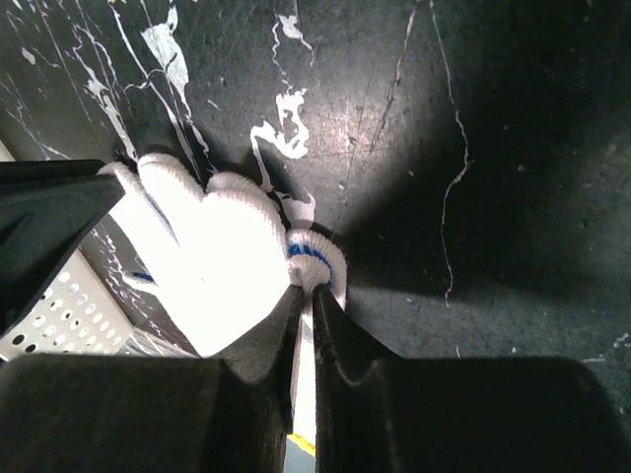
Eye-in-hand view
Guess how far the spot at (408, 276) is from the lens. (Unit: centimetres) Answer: Approximately 12.7 cm.
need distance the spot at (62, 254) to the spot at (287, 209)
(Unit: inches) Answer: Approximately 4.2 in.
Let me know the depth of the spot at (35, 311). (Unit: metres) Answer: Approximately 0.273 m.
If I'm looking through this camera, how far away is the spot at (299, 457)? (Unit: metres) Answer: Approximately 0.398 m.
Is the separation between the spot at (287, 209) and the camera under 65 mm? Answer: No.
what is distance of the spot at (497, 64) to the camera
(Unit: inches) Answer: Approximately 2.9 in.
